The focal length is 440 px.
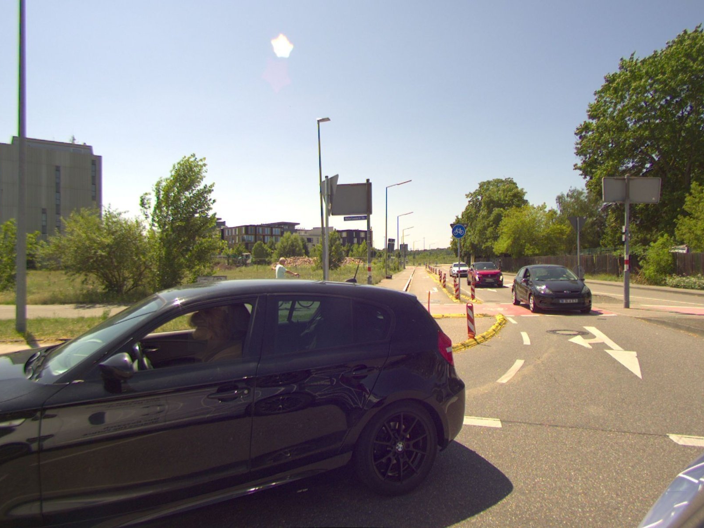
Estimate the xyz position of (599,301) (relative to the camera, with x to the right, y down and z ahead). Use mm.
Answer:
(9105, 1311, 16306)

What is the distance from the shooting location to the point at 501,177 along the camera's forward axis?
250ft

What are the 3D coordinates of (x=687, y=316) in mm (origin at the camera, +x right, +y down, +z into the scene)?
(8651, 1286, 11496)

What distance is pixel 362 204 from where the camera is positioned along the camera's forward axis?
15706mm

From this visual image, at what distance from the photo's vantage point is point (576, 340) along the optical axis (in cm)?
867

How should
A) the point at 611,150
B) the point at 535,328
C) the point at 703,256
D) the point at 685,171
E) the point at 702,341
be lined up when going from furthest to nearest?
the point at 685,171 > the point at 611,150 > the point at 703,256 > the point at 535,328 > the point at 702,341

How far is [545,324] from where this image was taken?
10.8 meters

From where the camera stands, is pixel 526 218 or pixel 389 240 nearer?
pixel 389 240

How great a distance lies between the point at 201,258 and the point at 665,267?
27.7m

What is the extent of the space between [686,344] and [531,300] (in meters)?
5.76

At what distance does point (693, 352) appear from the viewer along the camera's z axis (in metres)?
7.45

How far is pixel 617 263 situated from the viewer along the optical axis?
3442 centimetres

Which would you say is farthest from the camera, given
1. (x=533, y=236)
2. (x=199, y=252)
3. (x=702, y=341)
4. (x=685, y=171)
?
(x=533, y=236)

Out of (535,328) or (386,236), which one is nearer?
(535,328)

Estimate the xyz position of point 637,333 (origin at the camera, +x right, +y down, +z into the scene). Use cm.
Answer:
(603, 141, 938)

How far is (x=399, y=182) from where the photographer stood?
40.7 meters

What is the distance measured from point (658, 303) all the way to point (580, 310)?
4.58 metres

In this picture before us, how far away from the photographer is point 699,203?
2839 cm

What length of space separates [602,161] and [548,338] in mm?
43952

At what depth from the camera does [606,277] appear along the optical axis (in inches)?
1363

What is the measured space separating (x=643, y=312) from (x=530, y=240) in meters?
44.5

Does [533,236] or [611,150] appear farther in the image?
[533,236]

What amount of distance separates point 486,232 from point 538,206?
10907 mm
